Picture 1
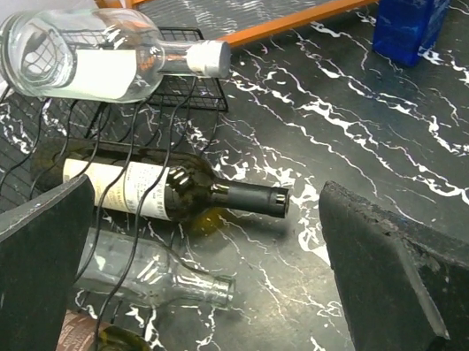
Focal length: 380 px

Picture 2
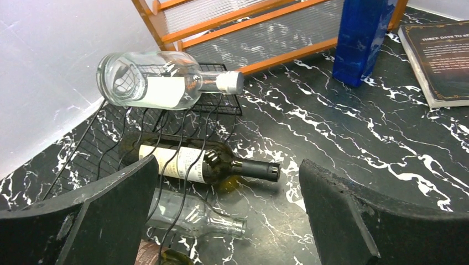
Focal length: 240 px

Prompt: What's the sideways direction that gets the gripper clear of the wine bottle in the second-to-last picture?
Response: right

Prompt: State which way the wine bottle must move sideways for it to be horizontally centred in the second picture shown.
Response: right

